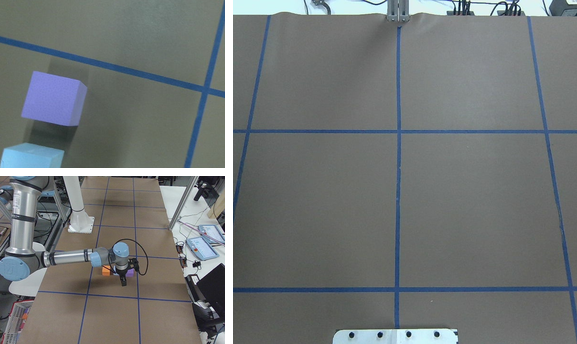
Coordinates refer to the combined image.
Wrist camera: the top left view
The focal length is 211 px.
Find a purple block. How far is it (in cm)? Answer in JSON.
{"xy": [54, 98], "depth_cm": 26.5}
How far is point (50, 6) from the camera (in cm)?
33.5
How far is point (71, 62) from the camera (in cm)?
33.0
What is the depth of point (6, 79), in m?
0.32
